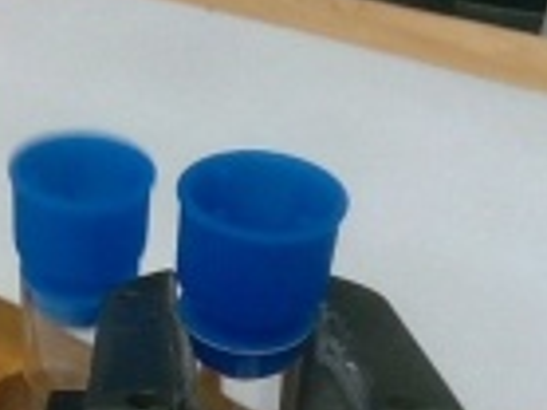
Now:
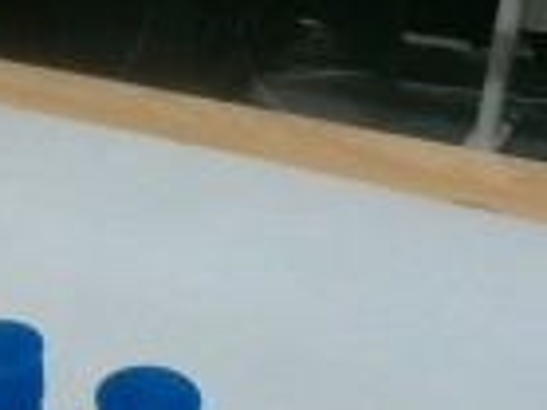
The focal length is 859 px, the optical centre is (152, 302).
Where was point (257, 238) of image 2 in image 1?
[282, 109]
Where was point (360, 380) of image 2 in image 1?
[384, 262]
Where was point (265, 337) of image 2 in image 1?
hidden
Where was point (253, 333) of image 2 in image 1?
hidden
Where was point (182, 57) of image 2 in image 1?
out of view
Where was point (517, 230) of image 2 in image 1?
out of view
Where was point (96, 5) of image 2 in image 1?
out of view
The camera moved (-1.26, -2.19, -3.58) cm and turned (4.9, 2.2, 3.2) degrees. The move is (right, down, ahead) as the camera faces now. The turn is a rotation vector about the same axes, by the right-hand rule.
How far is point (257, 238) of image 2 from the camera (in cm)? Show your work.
Same point in image 1: (282, 109)
Lens distortion: small
Without the rotation = (282, 109) rotated by (-4.9, -2.2, -3.2) degrees = (238, 180)
Shift in y = 180 − 238 = -58 px
Pixels from centre = 180 − 302 = -122 px
Depth = (focal length × move down − pixels from centre × move ahead) / shift = (859 × (-2.19) − (-122) × (-3.58)) / (-58) = (-1881.21 − 436.76) / (-58) = -2317.97 / (-58) = 40.0 cm
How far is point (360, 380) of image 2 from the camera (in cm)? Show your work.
Same point in image 1: (384, 262)
Lens distortion: small
Without the rotation = (384, 262) rotated by (-4.9, -2.2, -3.2) degrees = (348, 324)
Shift in y = 324 − 380 = -56 px
Pixels from centre = 324 − 302 = 22 px
Depth = (focal length × move down − pixels from centre × move ahead) / shift = (859 × (-2.19) − 22 × (-3.58)) / (-56) = (-1881.21 − (-78.76)) / (-56) = -1802.45 / (-56) = 32.2 cm
